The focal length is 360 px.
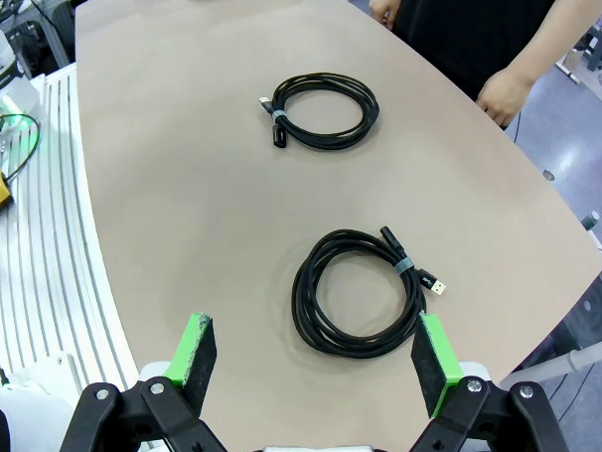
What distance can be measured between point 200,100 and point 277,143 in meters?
0.158

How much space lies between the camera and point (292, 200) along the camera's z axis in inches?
16.49

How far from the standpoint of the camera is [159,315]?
34.3 centimetres

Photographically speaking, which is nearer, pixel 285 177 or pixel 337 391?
pixel 337 391

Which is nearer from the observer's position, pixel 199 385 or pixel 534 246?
pixel 199 385

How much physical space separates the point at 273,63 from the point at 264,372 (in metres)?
0.475

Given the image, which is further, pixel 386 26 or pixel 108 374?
pixel 386 26

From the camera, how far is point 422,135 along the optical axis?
0.483 metres

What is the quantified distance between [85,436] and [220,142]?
432 mm

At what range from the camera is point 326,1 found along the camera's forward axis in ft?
2.284

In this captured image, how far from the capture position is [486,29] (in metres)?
0.560

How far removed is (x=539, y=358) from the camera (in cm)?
99.4

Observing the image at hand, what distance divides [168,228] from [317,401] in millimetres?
248

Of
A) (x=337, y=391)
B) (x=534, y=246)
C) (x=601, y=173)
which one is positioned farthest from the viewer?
(x=601, y=173)

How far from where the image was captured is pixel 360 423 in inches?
11.70

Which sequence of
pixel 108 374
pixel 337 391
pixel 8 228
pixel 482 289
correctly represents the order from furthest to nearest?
pixel 8 228
pixel 108 374
pixel 482 289
pixel 337 391

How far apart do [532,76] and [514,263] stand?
0.405 metres

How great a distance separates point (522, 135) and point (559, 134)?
0.381m

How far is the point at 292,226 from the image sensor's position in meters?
0.401

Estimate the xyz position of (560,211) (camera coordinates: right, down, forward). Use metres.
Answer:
(0.383, -0.024, 0.431)

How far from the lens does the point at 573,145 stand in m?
1.825

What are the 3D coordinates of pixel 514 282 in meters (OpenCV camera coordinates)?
(0.256, 0.067, 0.374)

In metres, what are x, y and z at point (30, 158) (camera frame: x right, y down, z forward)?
(-0.614, -0.156, 0.638)
